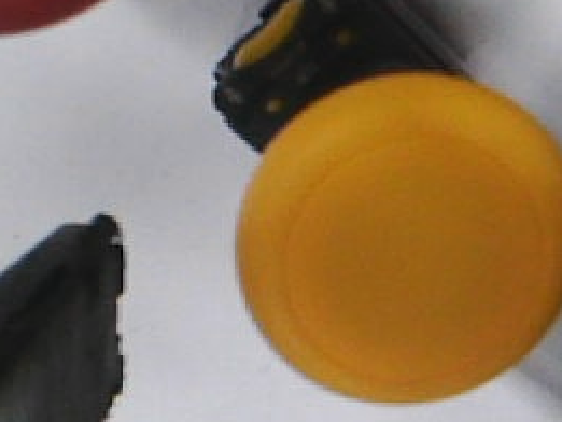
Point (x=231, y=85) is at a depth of 147 mm.
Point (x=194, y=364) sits 210 mm from the camera.
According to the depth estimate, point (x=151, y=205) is 196 mm from the camera.
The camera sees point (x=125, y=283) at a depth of 202 mm.
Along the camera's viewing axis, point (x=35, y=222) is 197 mm out.
